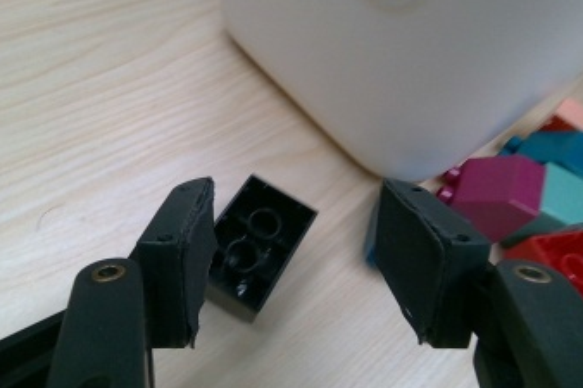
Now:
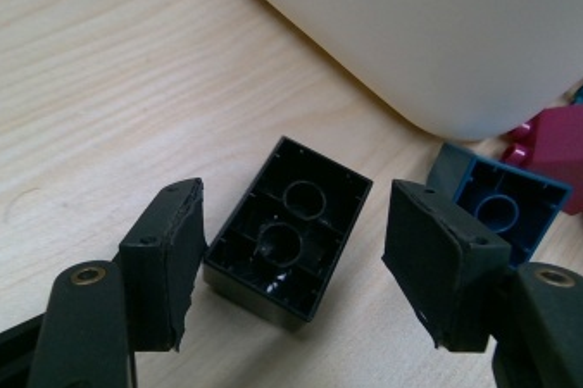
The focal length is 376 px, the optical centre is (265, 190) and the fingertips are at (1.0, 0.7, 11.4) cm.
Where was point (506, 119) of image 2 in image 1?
[431, 166]
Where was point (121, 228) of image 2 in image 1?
[126, 239]
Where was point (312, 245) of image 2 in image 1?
[270, 258]
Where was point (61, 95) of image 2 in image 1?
[84, 132]
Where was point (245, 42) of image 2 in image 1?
[234, 93]
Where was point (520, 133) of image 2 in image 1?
[450, 177]
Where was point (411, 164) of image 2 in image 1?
[360, 199]
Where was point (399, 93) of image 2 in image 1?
[350, 141]
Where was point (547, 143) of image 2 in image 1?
[467, 187]
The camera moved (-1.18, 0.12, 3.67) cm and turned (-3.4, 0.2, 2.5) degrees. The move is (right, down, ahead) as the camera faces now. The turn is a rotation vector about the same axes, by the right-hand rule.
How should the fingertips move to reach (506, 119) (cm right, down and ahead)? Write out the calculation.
In image 1: (431, 166)
Lens distortion: small
Without the rotation = (431, 166) rotated by (3.4, -0.2, -2.5) degrees = (429, 136)
Shift in x = 429 − 506 = -77 px
Pixels from centre = 429 − 265 = 164 px
Depth = (focal length × move right − pixels from centre × move ahead) ÷ shift = (376 × (-1.18) − 164 × 3.67) ÷ (-77) = (-443.68 − 601.88) ÷ (-77) = -1045.56 ÷ (-77) = 13.6 cm
Right of the camera = (x − centre x) × depth ÷ focal length = (506 − 265) × 13.6 ÷ 376 = 8.7 cm
Down from the camera = (y − centre y) × depth ÷ focal length = (119 − 190) × 13.6 ÷ 376 = -2.6 cm
From the fingertips = (right, down, depth) − fingertips = (8.7, -2.6, 13.6) − (1.0, 0.7, 11.4) = (7.7, -3.3, 2.2) cm
Is that point where the fingertips would close? no
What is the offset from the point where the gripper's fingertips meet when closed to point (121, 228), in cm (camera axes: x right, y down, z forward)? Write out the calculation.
In image 1: (126, 239)
Lens distortion: small
Without the rotation = (126, 239) rotated by (3.4, -0.2, -2.5) degrees = (127, 223)
Shift in x = 127 − 121 = 6 px, too small to triangulate
Depth by eye ≈ 12.2 cm
Right of the camera = (x − centre x) × depth ÷ focal length = (121 − 265) × 12.2 ÷ 376 = -4.7 cm
Down from the camera = (y − centre y) × depth ÷ focal length = (228 − 190) × 12.2 ÷ 376 = 1.2 cm
From the fingertips = (right, down, depth) − fingertips = (-4.7, 1.2, 12.2) − (1.0, 0.7, 11.4) = (-5.7, 0.5, 0.8) cm
Is that point where the fingertips would close? no
